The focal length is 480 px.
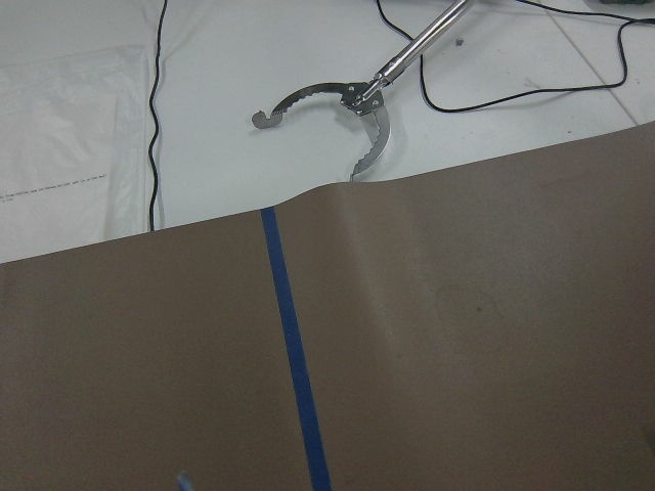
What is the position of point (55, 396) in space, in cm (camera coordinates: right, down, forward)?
(-16.9, 9.2, 29.5)

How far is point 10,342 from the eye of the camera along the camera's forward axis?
1.035ft

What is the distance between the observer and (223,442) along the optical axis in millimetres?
275

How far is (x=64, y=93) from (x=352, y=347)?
1.727 feet

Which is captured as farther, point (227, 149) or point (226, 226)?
point (227, 149)

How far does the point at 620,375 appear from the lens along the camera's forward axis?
281 mm

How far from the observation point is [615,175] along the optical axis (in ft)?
1.170

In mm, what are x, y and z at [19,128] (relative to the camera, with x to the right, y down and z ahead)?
(-371, -145, 571)

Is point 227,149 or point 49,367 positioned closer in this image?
point 49,367

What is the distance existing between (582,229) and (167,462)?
309mm

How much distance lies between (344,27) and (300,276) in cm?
45.0

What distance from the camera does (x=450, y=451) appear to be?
0.265 m

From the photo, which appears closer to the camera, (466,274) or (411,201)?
(466,274)

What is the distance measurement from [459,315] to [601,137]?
0.199m

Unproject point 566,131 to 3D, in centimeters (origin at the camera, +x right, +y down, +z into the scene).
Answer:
(26.5, -13.0, 52.9)

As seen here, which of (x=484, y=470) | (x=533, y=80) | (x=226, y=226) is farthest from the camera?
(x=533, y=80)

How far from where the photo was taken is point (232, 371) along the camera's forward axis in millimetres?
296

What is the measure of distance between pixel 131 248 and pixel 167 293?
50 mm

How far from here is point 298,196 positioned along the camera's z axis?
0.360 m

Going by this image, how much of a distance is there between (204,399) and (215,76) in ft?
1.466

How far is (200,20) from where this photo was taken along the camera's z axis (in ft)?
2.182

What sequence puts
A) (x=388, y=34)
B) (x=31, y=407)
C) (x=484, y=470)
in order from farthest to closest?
1. (x=388, y=34)
2. (x=31, y=407)
3. (x=484, y=470)

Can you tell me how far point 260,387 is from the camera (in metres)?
0.290
